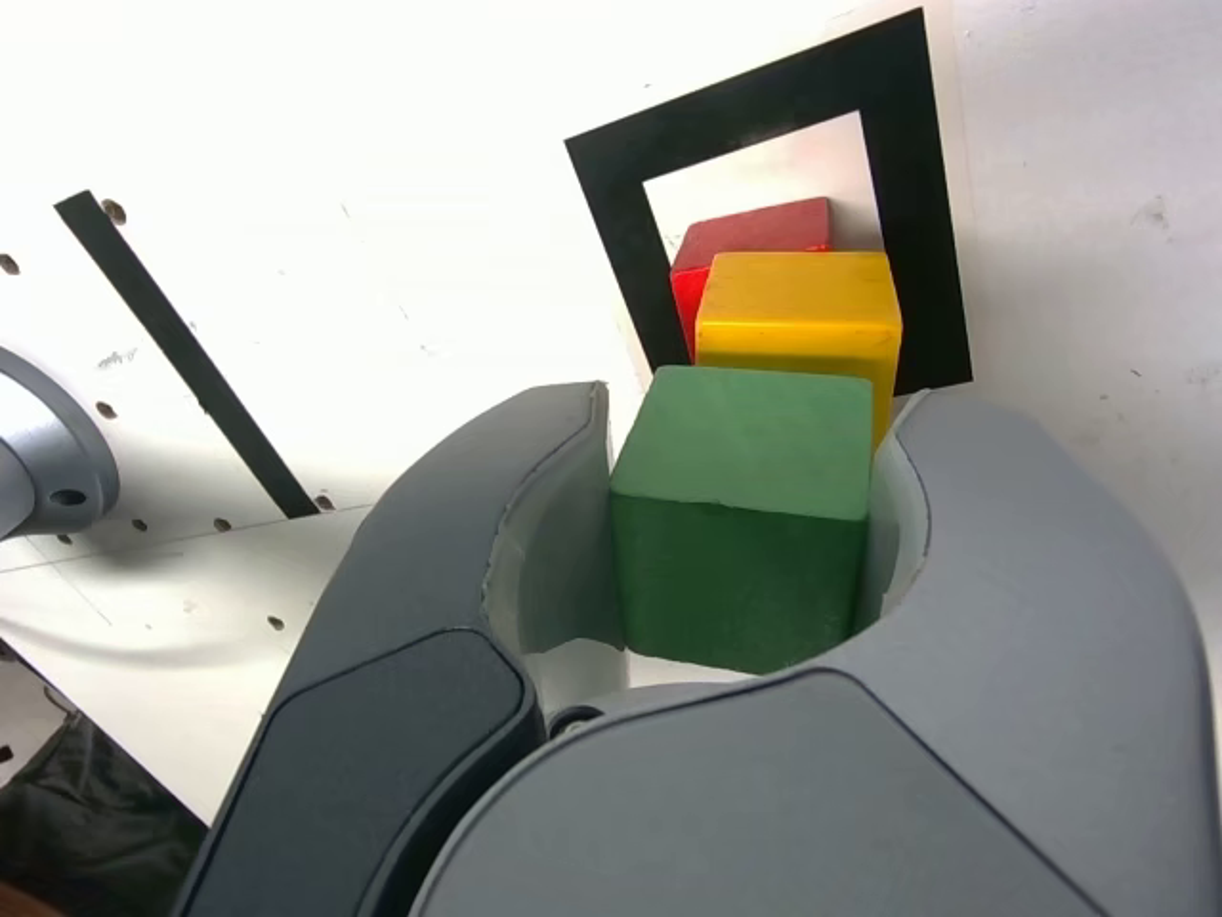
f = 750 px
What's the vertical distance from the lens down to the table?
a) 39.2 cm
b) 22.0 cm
b
